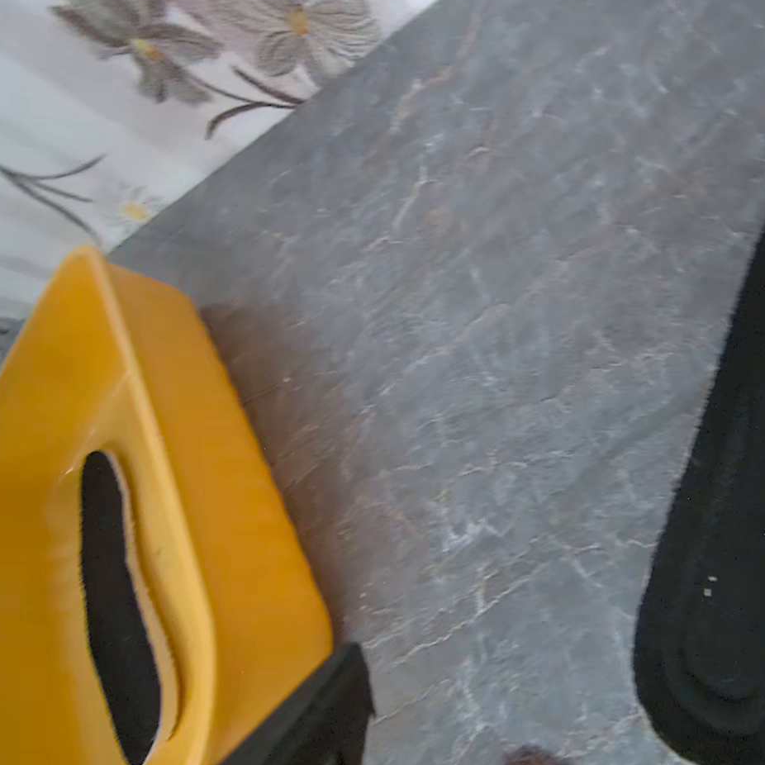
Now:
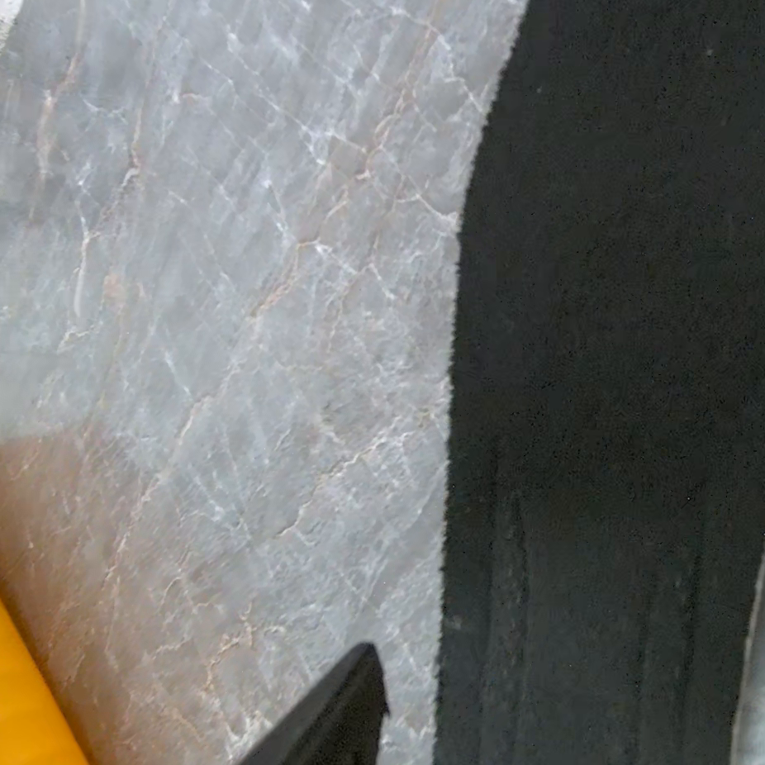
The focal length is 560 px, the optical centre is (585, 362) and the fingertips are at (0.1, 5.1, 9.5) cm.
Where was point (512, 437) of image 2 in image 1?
[759, 364]
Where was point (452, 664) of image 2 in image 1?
[687, 485]
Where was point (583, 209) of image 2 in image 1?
out of view
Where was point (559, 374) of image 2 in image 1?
out of view
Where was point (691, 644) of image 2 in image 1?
out of view
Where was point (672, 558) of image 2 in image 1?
out of view
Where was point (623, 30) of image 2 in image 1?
out of view
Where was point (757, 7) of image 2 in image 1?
out of view
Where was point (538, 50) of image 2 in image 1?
out of view
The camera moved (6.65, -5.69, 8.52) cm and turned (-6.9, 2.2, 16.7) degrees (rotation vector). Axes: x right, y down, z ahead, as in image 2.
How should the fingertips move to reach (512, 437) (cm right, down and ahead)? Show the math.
Match in image 1: (759, 364)
Lens distortion: small
With the camera's turn undone = (759, 364) rotated by (6.9, -2.2, -16.7) degrees = (721, 250)
Disparity in x = 721 - 512 = 209 px
Pixels from centre = 721 - 585 = 136 px
Depth = (focal length * move right - pixels from centre * move ahead) / disparity = (560 * 6.65 - 136 * 8.52) / 209 = (3724 - 1158.72) / 209 = 2565.28 / 209 = 12.3 cm
Right of the camera = (x - centre x) * depth / focal length = (512 - 585) * 12.3 / 560 = -1.6 cm
Down from the camera = (y - centre y) * depth / focal length = (437 - 362) * 12.3 / 560 = 1.6 cm
From the fingertips = (right, down, depth) - fingertips = (-1.6, 1.6, 12.3) - (0.1, 5.1, 9.5) = (-1.7, -3.5, 2.8) cm
Is that point where the fingertips would close? no
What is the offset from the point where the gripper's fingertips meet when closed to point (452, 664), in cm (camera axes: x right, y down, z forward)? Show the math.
Match in image 1: (687, 485)
Lens distortion: small
With the camera's turn undone = (687, 485) rotated by (6.9, -2.2, -16.7) degrees = (684, 386)
Disparity in y = 386 - 664 = -278 px
Pixels from centre = 386 - 362 = 24 px
Depth = (focal length * move down - pixels from centre * move ahead) / disparity = (560 * (-5.69) - 24 * 8.52) / (-278) = (-3186.4 - 204.48) / (-278) = -3390.88 / (-278) = 12.2 cm
Right of the camera: about -2.9 cm
Down from the camera: about 6.2 cm
From the fingertips = (right, down, depth) - fingertips = (-2.9, 6.2, 12.2) - (0.1, 5.1, 9.5) = (-3.0, 1.1, 2.7) cm
Is that point where the fingertips would close? no
